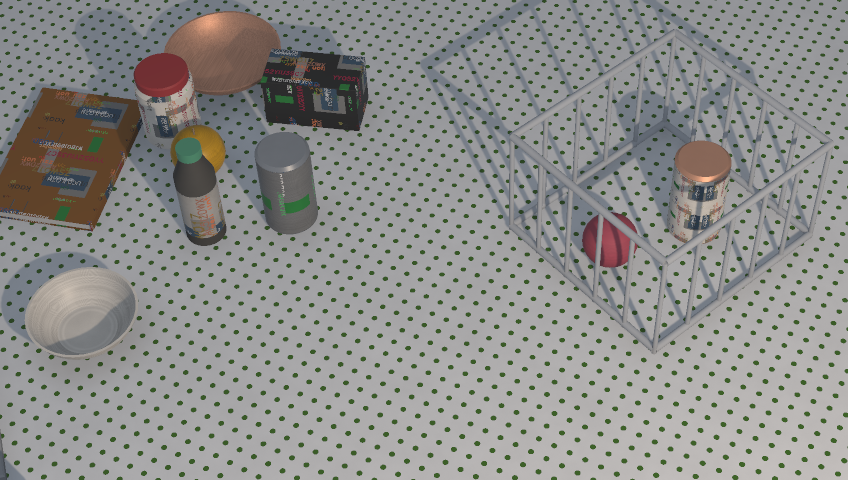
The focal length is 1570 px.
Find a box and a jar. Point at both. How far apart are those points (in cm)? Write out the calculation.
Box: at (315, 89), depth ~ 201.2 cm
Jar: at (165, 97), depth ~ 197.7 cm
Gap across the image ~ 18.6 cm
Depth gap = 201.2 - 197.7 = 3.5 cm
Total distance = sqrt(gap across the image**2 + depth gap**2) = sqrt(18.6**2 + 3.5**2) = 18.9 cm
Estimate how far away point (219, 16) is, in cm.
216.3
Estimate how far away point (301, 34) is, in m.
2.18
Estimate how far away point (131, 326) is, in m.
1.82
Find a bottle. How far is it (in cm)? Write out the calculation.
Position in the image: (198, 194)
Edge pixels: (177, 196), (217, 187)
Size in the image = sqrt((217 - 177)**2 + (196 - 187)**2) = 41 px
Physical size ~ 4.9 cm
Depth = focal length * physical size / size in the image = 1570 * 4.9 / 41 = 187.6 cm
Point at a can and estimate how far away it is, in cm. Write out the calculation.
Position in the image: (698, 189)
Edge pixels: (671, 188), (725, 195)
Size in the image = sqrt((725 - 671)**2 + (195 - 188)**2) = 54 px
Physical size ~ 6.3 cm
Depth = focal length * physical size / size in the image = 1570 * 6.3 / 54 = 183.2 cm
